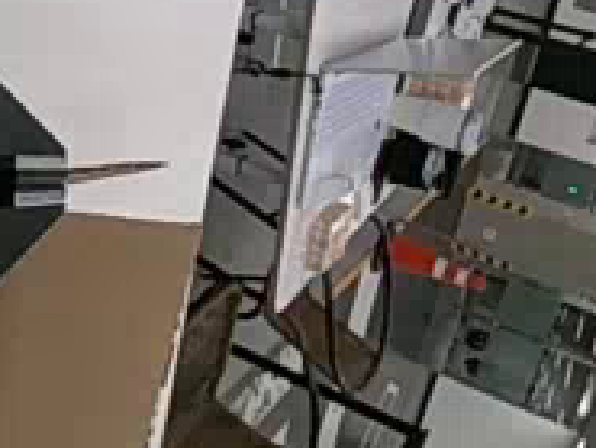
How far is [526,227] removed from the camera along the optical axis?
8.138 metres

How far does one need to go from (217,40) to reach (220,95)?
52 mm

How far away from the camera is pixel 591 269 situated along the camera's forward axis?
7913mm

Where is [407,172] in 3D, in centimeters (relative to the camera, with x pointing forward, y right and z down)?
(156.2, 25.0, -11.8)

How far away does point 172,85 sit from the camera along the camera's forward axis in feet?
1.728

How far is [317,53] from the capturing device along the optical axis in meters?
1.015

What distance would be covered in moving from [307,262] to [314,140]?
266 millimetres

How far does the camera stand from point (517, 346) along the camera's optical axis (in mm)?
12433

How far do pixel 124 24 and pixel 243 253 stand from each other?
266.3 cm

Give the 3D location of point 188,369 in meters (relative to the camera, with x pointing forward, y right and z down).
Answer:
(1.824, -0.274, 0.367)

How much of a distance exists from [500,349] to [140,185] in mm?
12853

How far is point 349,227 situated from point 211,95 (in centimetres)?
80.1

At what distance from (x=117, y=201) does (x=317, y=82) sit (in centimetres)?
58.0

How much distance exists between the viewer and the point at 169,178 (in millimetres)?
570

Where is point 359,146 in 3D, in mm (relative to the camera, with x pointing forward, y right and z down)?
(1315, 118, -148)

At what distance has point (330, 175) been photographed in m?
1.218

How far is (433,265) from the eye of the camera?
498.1 cm

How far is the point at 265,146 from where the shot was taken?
2.526 metres
